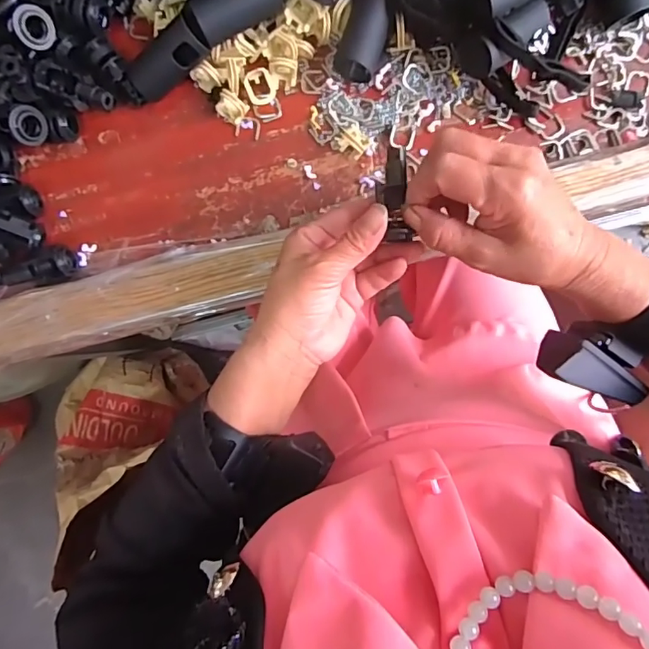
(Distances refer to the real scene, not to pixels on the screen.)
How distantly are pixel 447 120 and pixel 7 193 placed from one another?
34.7cm

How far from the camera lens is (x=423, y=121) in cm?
38.4

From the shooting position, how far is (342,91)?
1.257 ft

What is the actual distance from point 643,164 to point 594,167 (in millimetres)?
36

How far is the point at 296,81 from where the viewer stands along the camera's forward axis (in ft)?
1.265

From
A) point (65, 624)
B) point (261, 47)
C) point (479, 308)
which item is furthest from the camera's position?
point (479, 308)

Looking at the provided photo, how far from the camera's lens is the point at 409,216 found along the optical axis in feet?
0.907

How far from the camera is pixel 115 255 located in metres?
0.391

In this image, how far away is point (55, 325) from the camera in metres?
0.375

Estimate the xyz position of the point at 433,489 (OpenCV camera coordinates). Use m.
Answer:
(0.048, 0.073, 0.211)

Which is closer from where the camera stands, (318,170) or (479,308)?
(318,170)

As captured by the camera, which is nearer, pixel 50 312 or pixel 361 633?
pixel 361 633

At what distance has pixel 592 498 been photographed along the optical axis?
0.196m

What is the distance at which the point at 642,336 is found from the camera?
0.940ft

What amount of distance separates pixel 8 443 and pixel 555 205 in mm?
1092

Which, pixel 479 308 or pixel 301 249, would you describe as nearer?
pixel 301 249

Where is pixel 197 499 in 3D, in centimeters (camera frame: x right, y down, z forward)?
(-7.6, 10.5, 28.7)

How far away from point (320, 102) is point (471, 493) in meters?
0.309

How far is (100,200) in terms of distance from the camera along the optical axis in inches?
15.53

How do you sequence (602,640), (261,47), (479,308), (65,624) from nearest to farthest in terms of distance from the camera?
(602,640) < (65,624) < (261,47) < (479,308)

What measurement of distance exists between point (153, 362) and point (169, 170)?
57.5cm

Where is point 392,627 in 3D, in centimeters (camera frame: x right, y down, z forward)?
(2.4, 10.8, 16.9)

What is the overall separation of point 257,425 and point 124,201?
222 mm
